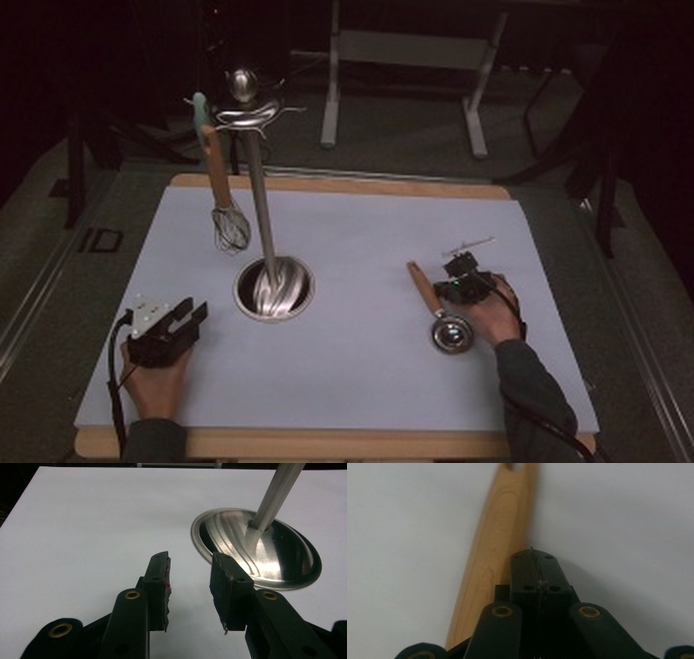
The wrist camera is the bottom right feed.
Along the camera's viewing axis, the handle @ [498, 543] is 10cm out.
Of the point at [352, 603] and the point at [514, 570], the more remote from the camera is the point at [352, 603].
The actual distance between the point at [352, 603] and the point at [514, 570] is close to 8cm.
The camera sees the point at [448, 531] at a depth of 12cm.
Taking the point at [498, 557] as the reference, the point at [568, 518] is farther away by 3cm.
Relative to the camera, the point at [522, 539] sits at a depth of 11cm.
